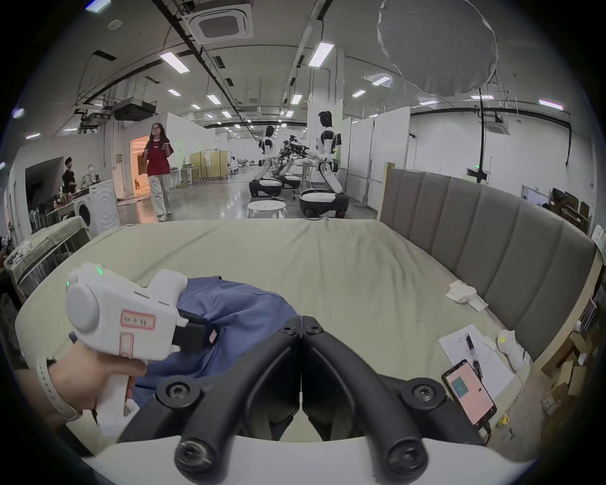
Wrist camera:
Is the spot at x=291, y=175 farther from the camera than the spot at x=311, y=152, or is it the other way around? the spot at x=291, y=175
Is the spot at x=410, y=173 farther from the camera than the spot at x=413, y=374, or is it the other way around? the spot at x=410, y=173
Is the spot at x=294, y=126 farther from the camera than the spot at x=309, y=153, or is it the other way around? the spot at x=294, y=126
